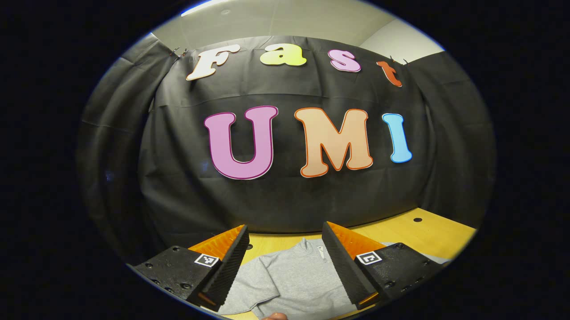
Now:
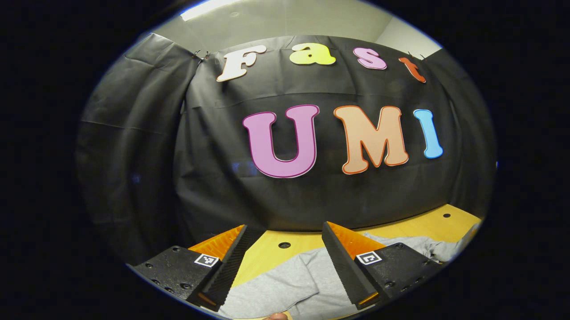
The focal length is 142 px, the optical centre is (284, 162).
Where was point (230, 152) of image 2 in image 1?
[191, 152]
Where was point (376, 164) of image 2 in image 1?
[337, 168]
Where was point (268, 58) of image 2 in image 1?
[239, 58]
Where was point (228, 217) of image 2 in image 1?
[191, 217]
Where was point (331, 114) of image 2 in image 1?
[292, 116]
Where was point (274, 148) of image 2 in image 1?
[233, 149]
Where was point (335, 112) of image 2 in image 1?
[296, 114]
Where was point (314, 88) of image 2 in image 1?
[278, 89]
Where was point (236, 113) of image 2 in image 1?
[199, 112]
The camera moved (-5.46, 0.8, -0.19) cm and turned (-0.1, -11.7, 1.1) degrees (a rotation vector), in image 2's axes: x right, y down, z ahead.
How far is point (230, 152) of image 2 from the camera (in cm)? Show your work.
In image 1: (191, 152)
Lens distortion: too large to triangulate
Depth by eye ≈ 62.3 cm
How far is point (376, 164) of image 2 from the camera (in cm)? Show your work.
In image 1: (337, 168)
Lens distortion: too large to triangulate
Depth by eye ≈ 50.1 cm
